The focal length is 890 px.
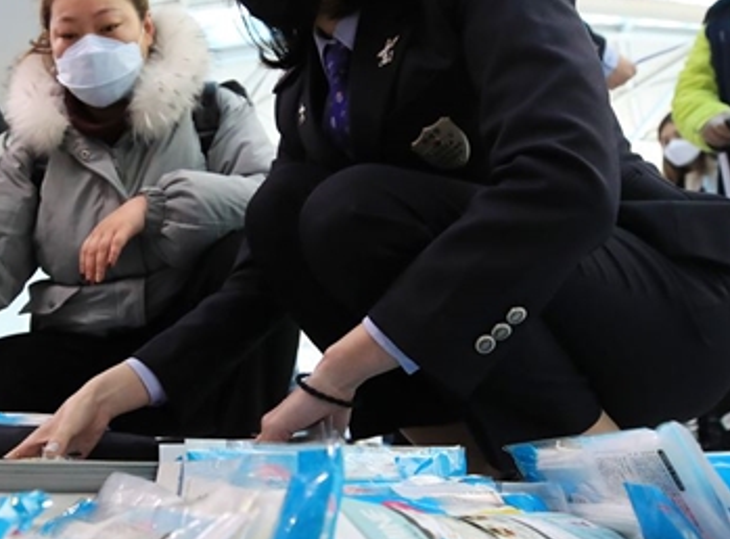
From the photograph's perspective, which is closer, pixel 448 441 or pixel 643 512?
pixel 643 512

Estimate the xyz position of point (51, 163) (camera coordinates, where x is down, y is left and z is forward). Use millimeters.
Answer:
(-161, 476, 1302)

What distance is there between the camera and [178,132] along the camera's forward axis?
1.32 meters

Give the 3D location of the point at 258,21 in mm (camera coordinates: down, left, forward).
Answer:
(-274, 120, 990)

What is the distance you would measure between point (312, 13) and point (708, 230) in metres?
0.45

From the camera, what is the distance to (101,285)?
122cm

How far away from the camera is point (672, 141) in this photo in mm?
2327

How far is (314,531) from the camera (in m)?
0.35

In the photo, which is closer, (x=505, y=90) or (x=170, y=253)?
(x=505, y=90)

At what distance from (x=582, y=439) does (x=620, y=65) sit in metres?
0.82

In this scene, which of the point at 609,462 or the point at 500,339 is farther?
the point at 500,339

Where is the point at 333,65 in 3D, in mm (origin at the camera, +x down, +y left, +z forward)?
(-210, 35, 931)

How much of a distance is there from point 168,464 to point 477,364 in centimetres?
25

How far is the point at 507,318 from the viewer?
71cm

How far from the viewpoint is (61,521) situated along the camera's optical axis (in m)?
0.49

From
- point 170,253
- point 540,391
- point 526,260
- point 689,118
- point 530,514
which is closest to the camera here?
point 530,514

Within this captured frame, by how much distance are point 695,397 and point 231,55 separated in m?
6.22

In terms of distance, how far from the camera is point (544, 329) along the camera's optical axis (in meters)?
0.87

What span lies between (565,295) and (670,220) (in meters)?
0.16

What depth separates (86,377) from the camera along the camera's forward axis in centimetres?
124

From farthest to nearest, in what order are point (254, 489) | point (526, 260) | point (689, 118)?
point (689, 118) → point (526, 260) → point (254, 489)

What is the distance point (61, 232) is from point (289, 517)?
1.00 m

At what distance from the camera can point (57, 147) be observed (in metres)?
1.30
